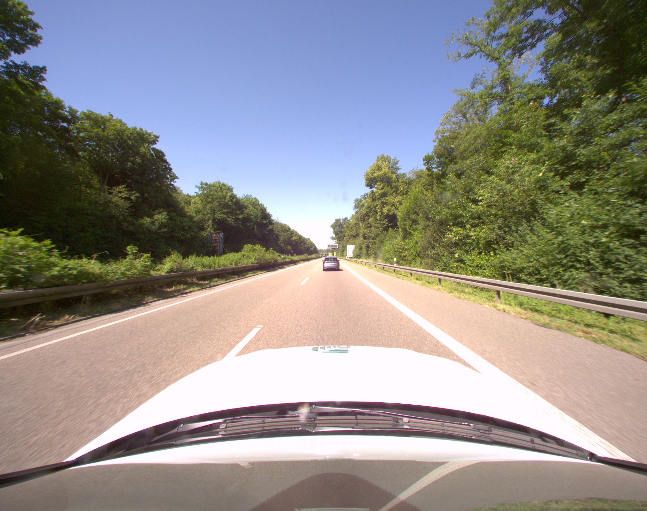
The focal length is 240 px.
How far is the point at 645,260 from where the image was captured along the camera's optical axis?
232 inches

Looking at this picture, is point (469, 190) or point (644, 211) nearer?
point (644, 211)

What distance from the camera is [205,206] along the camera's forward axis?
54.7 meters

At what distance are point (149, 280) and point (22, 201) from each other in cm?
2108

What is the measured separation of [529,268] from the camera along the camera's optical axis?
850cm

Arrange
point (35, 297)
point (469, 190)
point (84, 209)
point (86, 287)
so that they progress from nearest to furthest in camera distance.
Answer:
point (35, 297)
point (86, 287)
point (469, 190)
point (84, 209)

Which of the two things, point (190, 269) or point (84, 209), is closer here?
point (190, 269)

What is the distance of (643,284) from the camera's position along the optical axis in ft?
18.3

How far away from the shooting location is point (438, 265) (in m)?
15.2

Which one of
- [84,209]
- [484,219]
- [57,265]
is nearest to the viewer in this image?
[57,265]

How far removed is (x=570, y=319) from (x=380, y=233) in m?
36.5

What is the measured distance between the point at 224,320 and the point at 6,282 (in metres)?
4.76

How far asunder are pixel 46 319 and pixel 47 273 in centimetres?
106

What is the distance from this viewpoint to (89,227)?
2413 cm

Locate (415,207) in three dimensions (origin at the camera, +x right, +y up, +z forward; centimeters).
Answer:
(834, 433, 2304)

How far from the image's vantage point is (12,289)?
5289 mm

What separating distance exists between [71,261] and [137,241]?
2904 cm

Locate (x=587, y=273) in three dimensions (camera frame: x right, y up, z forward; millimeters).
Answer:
(7426, -554, 6927)

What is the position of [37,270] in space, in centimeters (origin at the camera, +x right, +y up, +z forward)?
(-702, -40, 584)

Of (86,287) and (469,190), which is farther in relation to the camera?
(469,190)

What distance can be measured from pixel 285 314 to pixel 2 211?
2891 centimetres

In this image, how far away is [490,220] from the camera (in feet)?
39.4

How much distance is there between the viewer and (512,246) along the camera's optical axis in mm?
10242
